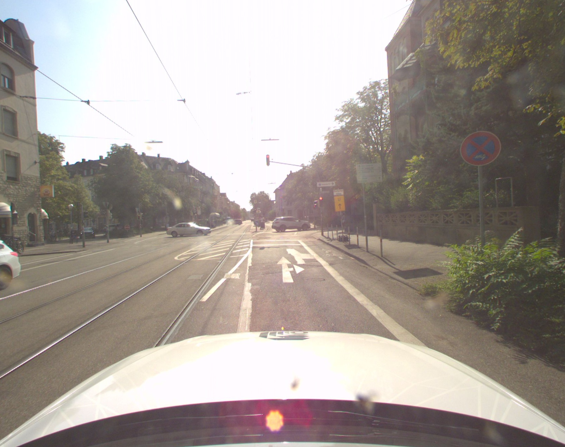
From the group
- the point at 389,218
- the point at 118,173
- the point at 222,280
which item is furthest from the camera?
the point at 118,173

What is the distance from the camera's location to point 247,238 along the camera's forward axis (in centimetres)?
2347

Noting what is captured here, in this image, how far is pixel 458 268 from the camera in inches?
195

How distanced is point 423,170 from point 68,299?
34.3 ft

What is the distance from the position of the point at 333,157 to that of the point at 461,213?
21.6 metres

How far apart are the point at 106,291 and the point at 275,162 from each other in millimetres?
18416

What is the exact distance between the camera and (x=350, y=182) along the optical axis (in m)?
34.0

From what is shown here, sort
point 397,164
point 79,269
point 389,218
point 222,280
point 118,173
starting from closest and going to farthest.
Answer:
point 222,280
point 79,269
point 389,218
point 397,164
point 118,173

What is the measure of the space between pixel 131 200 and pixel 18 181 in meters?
23.2

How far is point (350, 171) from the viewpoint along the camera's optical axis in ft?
103

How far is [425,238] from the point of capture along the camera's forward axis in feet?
44.7

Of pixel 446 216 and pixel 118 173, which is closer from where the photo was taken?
pixel 446 216

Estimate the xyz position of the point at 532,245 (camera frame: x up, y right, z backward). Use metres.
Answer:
(-0.29, 3.44, -4.14)

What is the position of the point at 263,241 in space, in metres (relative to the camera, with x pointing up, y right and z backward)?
(-1.15, -1.22, -19.82)

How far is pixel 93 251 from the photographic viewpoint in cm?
2048

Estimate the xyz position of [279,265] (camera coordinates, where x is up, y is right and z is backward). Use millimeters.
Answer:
(-1362, -94, -9872)

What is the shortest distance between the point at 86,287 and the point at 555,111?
379 inches

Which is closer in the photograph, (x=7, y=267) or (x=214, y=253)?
(x=7, y=267)

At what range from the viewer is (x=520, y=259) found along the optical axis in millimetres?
4174

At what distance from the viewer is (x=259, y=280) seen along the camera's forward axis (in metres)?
7.59

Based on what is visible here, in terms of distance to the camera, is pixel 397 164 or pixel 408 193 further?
pixel 397 164

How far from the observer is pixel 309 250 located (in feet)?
46.7

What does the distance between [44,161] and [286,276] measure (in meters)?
34.8
